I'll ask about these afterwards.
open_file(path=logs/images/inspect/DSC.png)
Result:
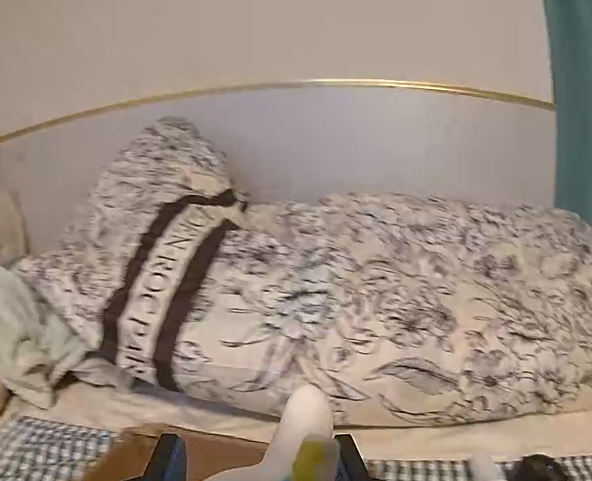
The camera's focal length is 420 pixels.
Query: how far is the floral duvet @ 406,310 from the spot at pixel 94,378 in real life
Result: 21.3 inches.
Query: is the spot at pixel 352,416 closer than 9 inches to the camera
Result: No.
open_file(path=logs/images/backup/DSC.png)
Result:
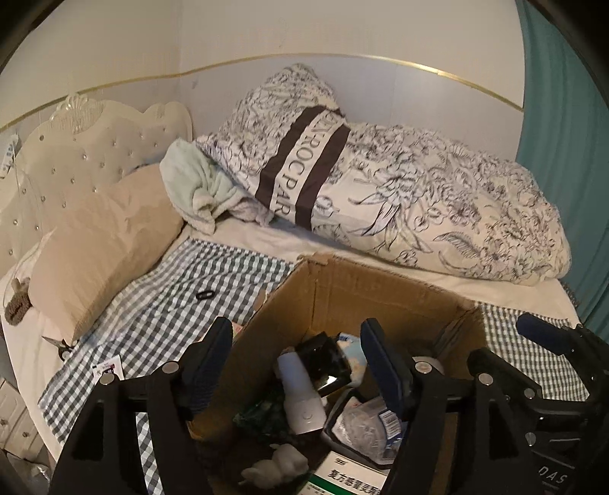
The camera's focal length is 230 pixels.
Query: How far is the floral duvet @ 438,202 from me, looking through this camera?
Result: 17.0 inches.
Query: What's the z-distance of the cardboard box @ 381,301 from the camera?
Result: 10.8 inches.
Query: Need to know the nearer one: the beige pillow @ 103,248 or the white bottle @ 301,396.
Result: The white bottle.
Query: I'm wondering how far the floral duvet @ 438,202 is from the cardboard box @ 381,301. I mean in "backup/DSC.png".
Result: 12.4 inches.
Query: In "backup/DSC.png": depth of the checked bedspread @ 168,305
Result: 15.1 inches.
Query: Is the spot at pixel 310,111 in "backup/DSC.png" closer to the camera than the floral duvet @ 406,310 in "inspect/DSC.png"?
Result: Yes.
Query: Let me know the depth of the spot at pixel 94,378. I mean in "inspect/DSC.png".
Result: 25.8 inches.
